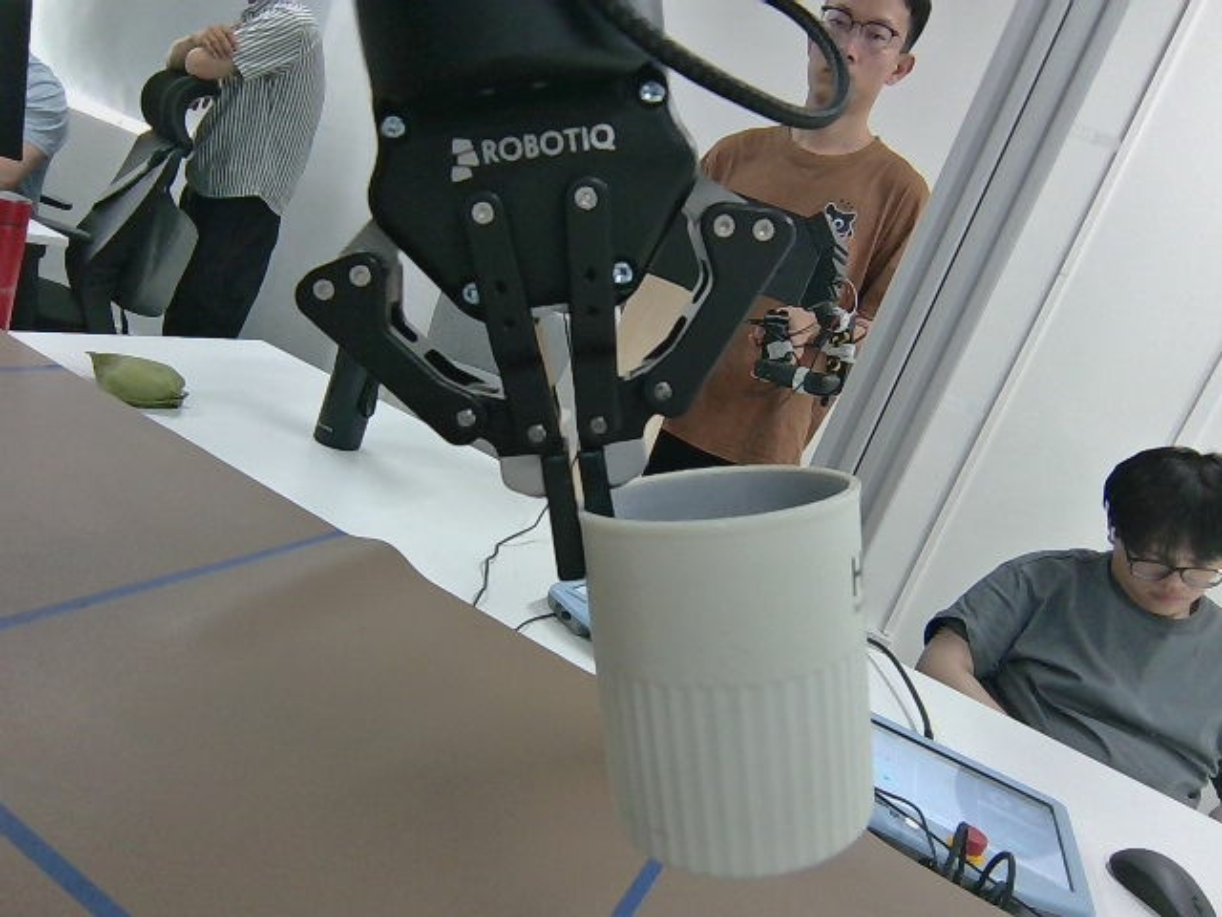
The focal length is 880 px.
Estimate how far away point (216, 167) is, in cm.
245.6
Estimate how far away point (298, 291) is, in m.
0.218
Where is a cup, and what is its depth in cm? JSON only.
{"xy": [722, 572], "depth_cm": 20.7}
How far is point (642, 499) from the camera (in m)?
0.271
